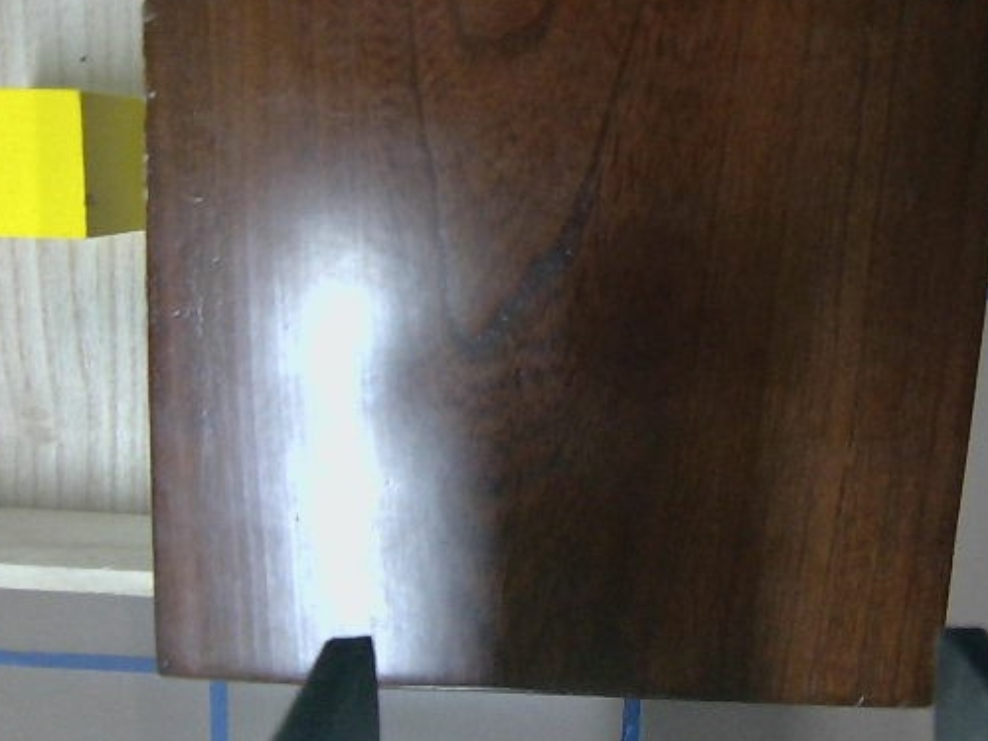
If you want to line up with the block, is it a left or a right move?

left

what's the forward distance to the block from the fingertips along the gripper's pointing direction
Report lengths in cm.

16.1 cm

